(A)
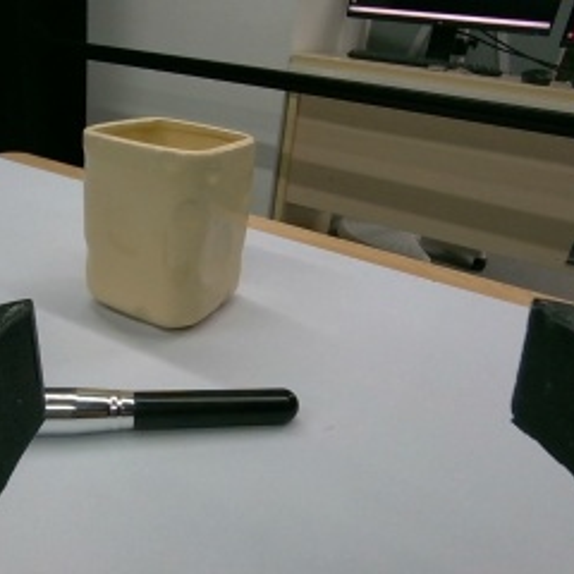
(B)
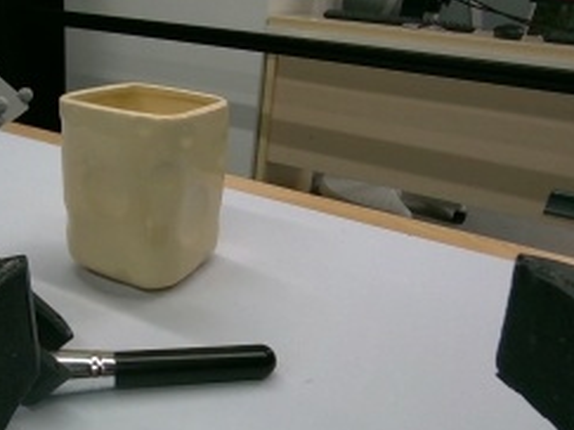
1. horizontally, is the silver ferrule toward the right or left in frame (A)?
Left.
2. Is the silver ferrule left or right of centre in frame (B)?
Left.
